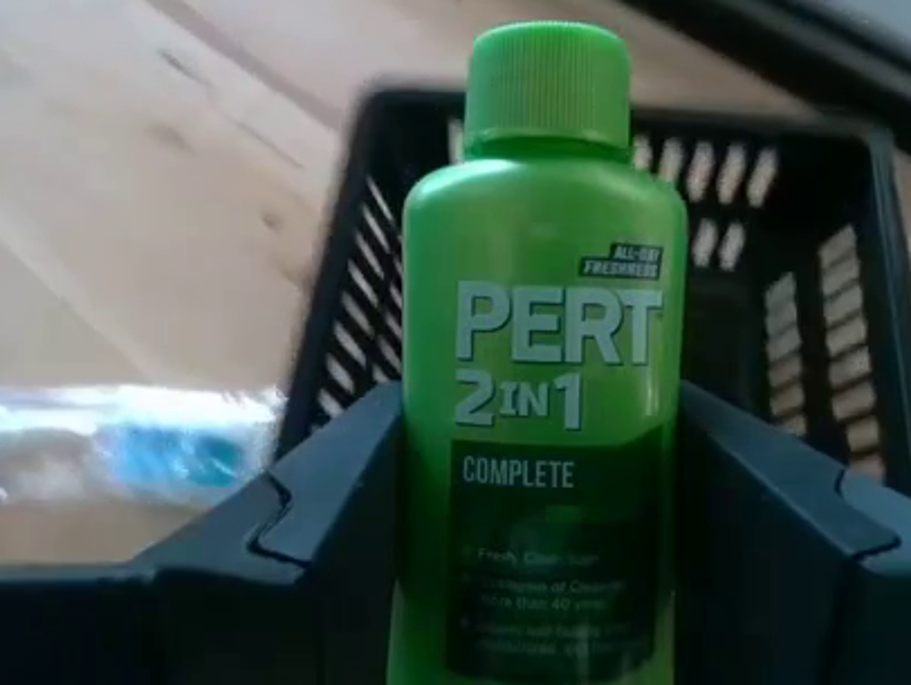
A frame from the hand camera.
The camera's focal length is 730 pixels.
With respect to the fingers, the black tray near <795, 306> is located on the right.
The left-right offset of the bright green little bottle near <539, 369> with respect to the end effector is 0.1 inches left.
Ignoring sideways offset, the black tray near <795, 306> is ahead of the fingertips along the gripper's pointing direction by 2.3 inches.
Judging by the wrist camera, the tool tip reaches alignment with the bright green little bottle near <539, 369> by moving up.
